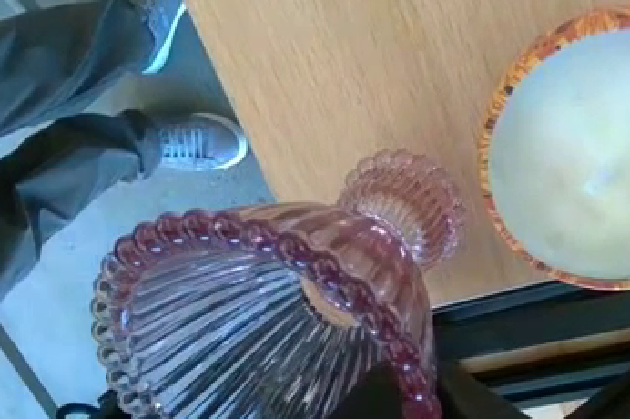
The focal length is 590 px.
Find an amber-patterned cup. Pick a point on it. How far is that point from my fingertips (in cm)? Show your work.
Where the fingertips would meet: at (422, 390), depth: about 10.9 cm
Amber-patterned cup: at (616, 33), depth: about 11.5 cm
Ahead = object depth - fingertip depth = 11.5 - 10.9 = 0.6 cm
Right of the fingertips: about 3.9 cm
Down from the fingertips: about -6.9 cm
Distance = sqrt(ahead^2 + right^2 + down^2) = sqrt(0.6^2 + 3.9^2 + (-6.9)^2) = 7.9 cm
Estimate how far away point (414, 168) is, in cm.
16.8
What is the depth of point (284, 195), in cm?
19.3
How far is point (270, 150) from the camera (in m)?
0.187
